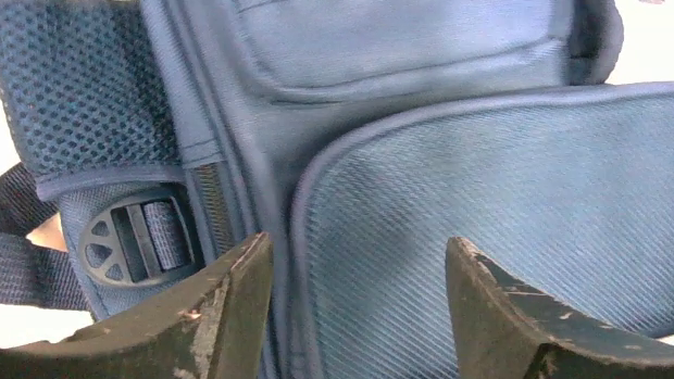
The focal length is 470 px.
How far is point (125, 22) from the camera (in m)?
0.150
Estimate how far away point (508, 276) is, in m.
0.109
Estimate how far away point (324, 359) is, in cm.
14.1
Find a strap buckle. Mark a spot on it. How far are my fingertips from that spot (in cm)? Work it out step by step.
Where the fingertips would meet: at (355, 250), depth: about 14.9 cm
Strap buckle: at (138, 242), depth: about 15.0 cm
Ahead = object depth - fingertip depth = 15.0 - 14.9 = 0.1 cm
Right of the fingertips: about -6.9 cm
Down from the fingertips: about -0.2 cm
Distance = sqrt(ahead^2 + right^2 + down^2) = sqrt(0.1^2 + (-6.9)^2 + (-0.2)^2) = 6.9 cm
